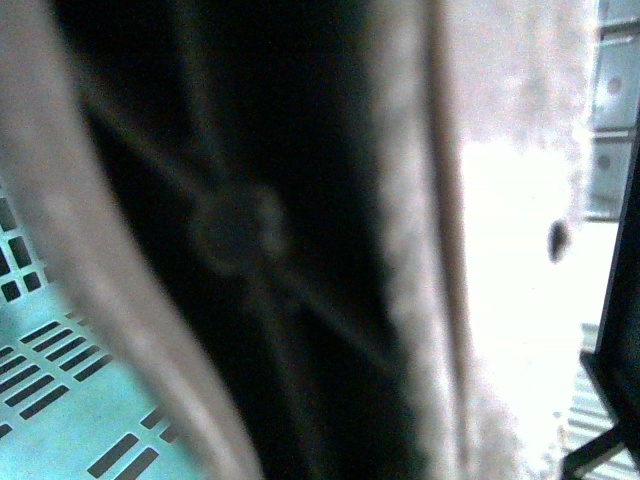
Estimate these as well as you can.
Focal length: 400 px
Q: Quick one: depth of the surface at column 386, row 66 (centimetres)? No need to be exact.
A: 7
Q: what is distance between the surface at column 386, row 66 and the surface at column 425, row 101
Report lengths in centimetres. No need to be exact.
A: 1
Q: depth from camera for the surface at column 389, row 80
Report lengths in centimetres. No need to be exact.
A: 7
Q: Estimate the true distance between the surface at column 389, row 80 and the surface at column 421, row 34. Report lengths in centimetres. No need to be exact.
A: 1
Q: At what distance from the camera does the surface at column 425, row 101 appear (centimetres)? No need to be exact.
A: 7
